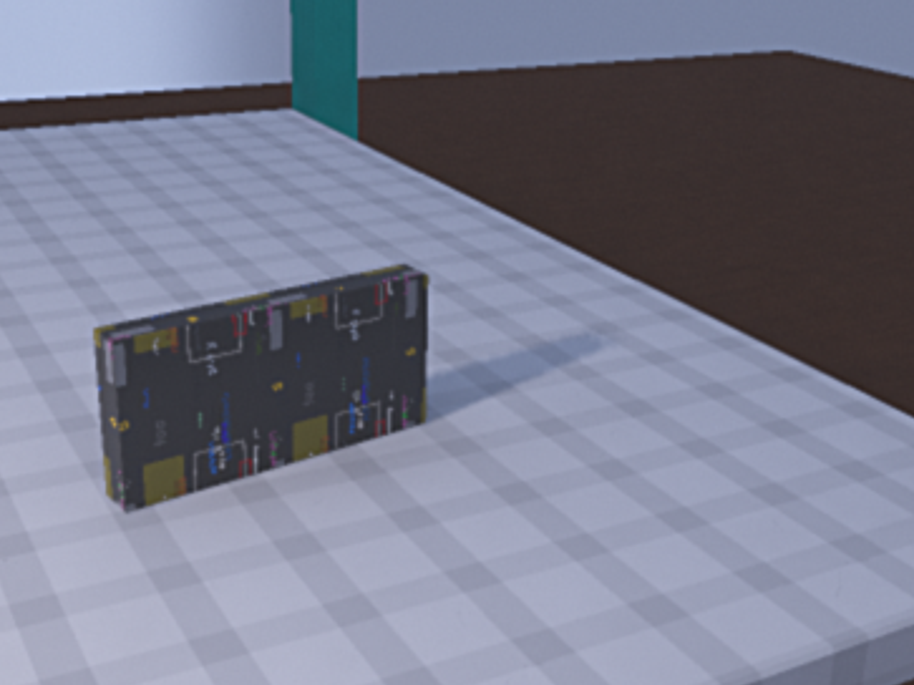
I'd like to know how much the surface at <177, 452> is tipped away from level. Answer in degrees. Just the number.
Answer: 90
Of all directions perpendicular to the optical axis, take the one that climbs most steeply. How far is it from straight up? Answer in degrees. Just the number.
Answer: 21
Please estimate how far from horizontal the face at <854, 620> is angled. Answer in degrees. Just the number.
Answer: 1
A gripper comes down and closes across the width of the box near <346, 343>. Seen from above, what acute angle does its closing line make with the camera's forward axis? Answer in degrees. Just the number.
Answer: 38
